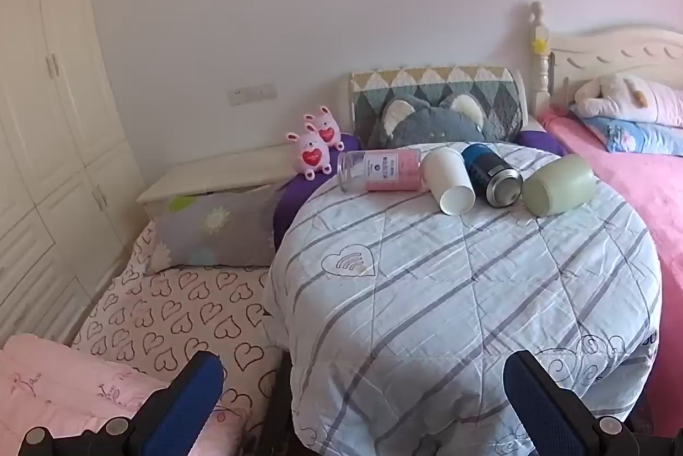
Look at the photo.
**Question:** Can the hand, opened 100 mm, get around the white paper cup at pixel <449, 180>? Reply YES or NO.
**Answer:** YES.

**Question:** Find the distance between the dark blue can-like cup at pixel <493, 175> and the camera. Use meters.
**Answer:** Roughly 0.45 m.

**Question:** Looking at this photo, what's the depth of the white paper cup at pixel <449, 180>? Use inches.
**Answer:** Roughly 18 in.

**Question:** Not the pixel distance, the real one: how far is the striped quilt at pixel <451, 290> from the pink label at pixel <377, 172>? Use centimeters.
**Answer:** Roughly 25 cm.

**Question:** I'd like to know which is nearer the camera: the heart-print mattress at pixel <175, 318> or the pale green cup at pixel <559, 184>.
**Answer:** The pale green cup.

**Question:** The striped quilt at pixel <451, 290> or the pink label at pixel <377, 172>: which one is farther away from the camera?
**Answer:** The pink label.

